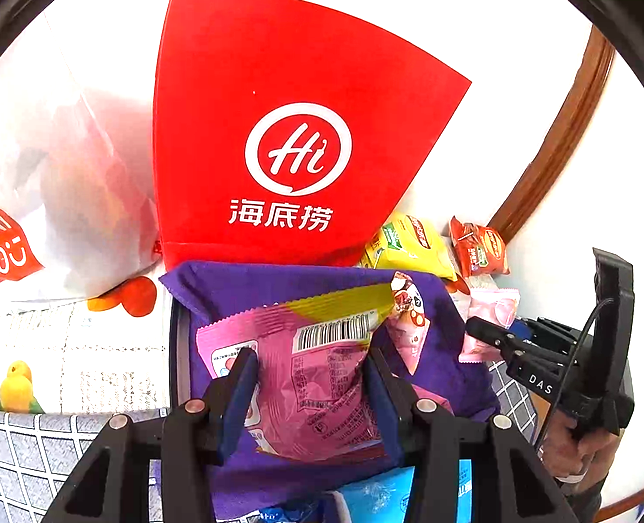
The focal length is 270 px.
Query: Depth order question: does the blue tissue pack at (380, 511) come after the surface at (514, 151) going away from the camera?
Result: no
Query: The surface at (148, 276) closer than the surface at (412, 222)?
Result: yes
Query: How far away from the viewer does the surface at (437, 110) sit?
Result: 18.4 centimetres
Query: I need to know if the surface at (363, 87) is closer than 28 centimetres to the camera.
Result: yes
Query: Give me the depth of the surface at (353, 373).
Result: 10.1 centimetres
